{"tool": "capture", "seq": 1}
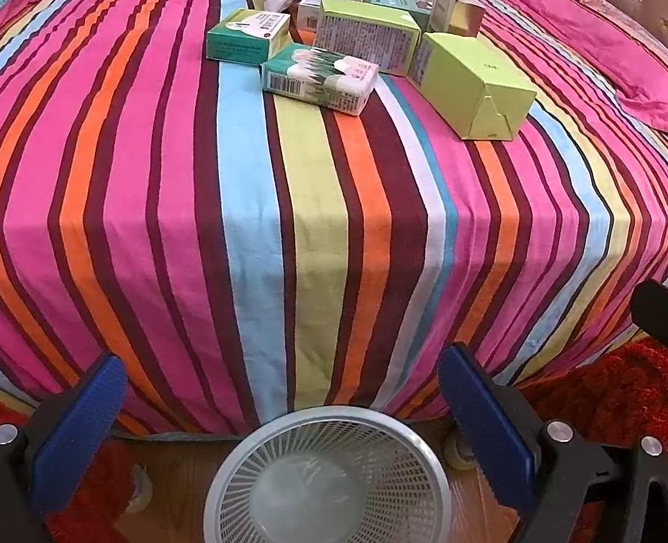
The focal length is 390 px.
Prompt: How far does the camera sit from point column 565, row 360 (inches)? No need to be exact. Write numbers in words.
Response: sixteen inches

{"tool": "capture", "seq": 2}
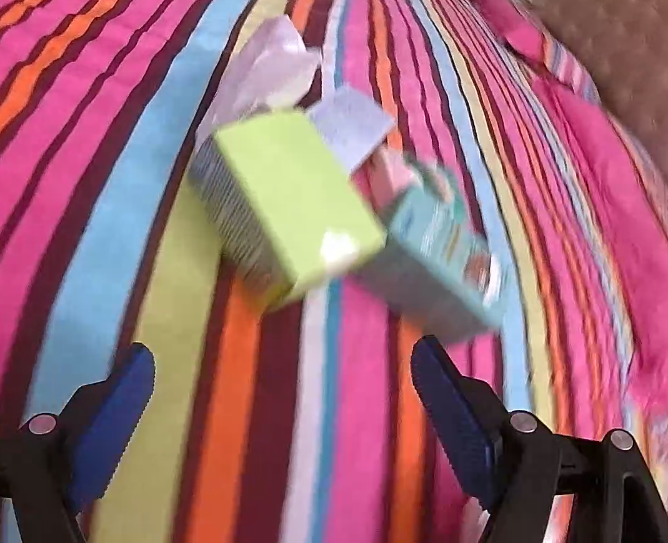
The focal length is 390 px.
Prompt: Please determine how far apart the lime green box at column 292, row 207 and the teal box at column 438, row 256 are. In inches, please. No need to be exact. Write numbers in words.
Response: three inches

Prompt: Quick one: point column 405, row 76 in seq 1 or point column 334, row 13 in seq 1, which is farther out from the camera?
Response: point column 405, row 76 in seq 1

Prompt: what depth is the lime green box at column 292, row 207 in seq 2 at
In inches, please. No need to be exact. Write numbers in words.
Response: six inches

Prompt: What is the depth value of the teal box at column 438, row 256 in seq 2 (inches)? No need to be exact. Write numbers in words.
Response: seven inches

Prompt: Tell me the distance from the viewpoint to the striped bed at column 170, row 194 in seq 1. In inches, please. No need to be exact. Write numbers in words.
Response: eight inches

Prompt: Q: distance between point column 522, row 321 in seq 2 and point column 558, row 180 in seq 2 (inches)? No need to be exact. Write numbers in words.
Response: thirteen inches

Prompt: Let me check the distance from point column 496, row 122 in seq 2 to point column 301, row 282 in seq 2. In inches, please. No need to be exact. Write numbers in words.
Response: seventeen inches

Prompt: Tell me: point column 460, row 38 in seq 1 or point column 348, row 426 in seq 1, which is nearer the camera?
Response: point column 460, row 38 in seq 1

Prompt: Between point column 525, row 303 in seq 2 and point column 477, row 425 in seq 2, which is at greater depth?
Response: point column 525, row 303 in seq 2

